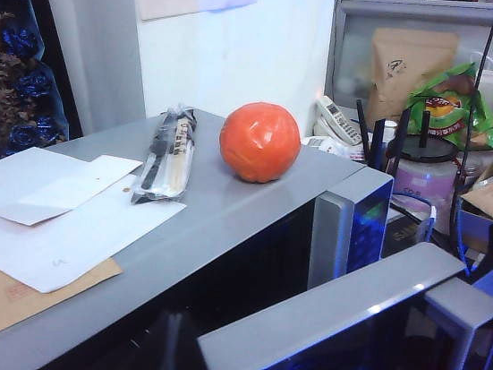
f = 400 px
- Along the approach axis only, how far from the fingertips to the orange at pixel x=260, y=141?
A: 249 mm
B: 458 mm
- A
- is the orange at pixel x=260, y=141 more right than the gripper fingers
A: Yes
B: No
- A
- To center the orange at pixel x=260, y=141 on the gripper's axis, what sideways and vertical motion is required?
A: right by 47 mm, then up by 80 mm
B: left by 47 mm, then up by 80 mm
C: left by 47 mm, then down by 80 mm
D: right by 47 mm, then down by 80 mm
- D
